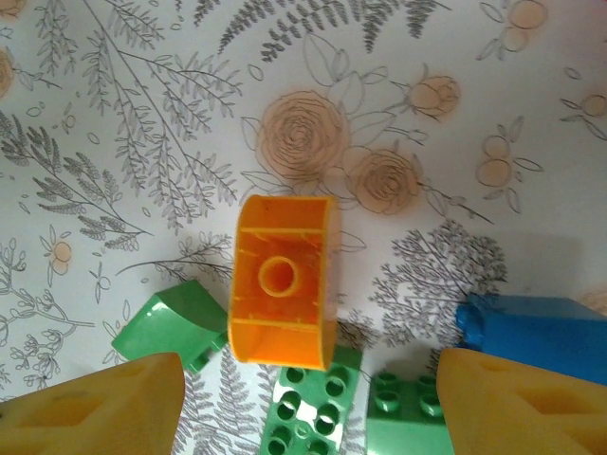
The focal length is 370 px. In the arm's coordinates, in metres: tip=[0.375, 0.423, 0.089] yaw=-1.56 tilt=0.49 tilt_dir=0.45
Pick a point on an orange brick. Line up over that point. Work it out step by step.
Orange brick: pixel (282, 282)
Where the gripper would land: (329, 336)
Offset right in the image ≈ -0.017 m
Offset up in the image ≈ 0.017 m
Image right, in the arm's axes = (cos(yaw), sin(yaw)) = (cos(-1.56), sin(-1.56)) = (0.011, -1.000)
Image up, in the arm's axes = (-sin(yaw), cos(yaw)) = (1.000, 0.011)
Move = offset right × image right + offset up × image up = -0.017 × (0.011, -1.000) + 0.017 × (1.000, 0.011) = (0.017, 0.017) m
Goal = tip + move = (0.375, 0.423) + (0.017, 0.017) = (0.392, 0.440) m
Length of the move = √(0.017² + 0.017²) = 0.024 m
Lined up before the move (within 0.02 m)? 0.024 ≥ 0.02, so no
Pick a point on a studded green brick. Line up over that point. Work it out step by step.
Studded green brick: pixel (313, 422)
Where the gripper would land: (329, 336)
Offset right in the image ≈ -0.011 m
Offset up in the image ≈ -0.042 m
Image right, in the arm's axes = (cos(yaw), sin(yaw)) = (cos(-1.56), sin(-1.56)) = (0.011, -1.000)
Image up, in the arm's axes = (-sin(yaw), cos(yaw)) = (1.000, 0.011)
Move = offset right × image right + offset up × image up = -0.011 × (0.011, -1.000) + (-0.042) × (1.000, 0.011) = (-0.042, 0.011) m
Goal = tip + move = (0.375, 0.423) + (-0.042, 0.011) = (0.333, 0.434) m
Length of the move = √((-0.042)² + 0.011²) = 0.043 m
Lined up before the move (within 0.02 m)? 0.043 ≥ 0.02, so no
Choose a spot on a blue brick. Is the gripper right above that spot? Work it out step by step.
Blue brick: pixel (536, 336)
Where the gripper would land: (329, 336)
Offset right in the image ≈ 0.065 m
Offset up in the image ≈ -0.001 m
Image right, in the arm's axes = (cos(yaw), sin(yaw)) = (cos(-1.56), sin(-1.56)) = (0.011, -1.000)
Image up, in the arm's axes = (-sin(yaw), cos(yaw)) = (1.000, 0.011)
Move = offset right × image right + offset up × image up = 0.065 × (0.011, -1.000) + (-0.001) × (1.000, 0.011) = (0.000, -0.065) m
Goal = tip + move = (0.375, 0.423) + (0.000, -0.065) = (0.375, 0.358) m
Length of the move = √(0.000² + (-0.065)²) = 0.065 m
Lined up (within 0.02 m)? 0.065 ≥ 0.02, so no
